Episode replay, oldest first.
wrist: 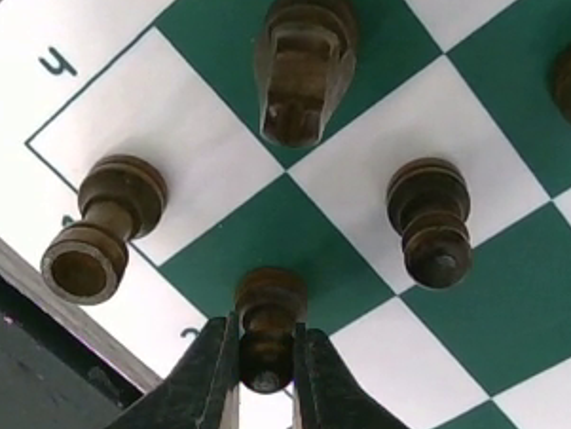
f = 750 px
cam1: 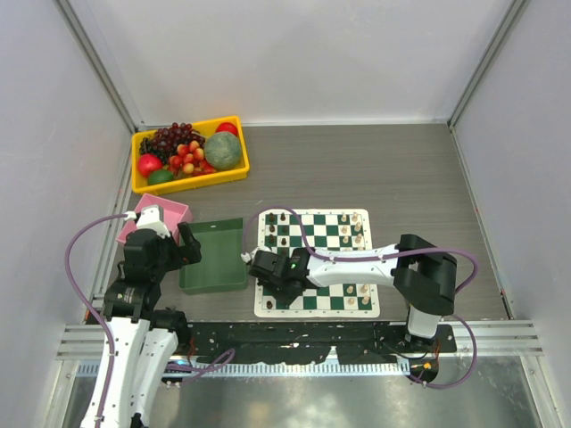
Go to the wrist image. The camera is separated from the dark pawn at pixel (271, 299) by 0.15 metres.
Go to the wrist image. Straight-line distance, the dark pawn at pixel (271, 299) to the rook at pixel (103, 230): 0.04 metres.
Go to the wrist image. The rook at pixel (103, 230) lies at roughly 0.13 metres from the camera.
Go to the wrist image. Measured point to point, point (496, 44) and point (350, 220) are 0.04 metres apart.
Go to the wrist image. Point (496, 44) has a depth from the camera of 0.13 metres.
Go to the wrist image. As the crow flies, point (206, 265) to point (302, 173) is 0.03 metres.
